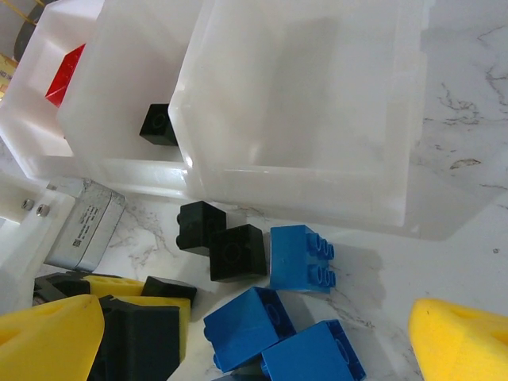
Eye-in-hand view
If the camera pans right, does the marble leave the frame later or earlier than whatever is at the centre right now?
Later.
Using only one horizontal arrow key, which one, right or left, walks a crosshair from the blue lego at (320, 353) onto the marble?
Right.
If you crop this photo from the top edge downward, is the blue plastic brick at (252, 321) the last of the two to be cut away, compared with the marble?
Yes.
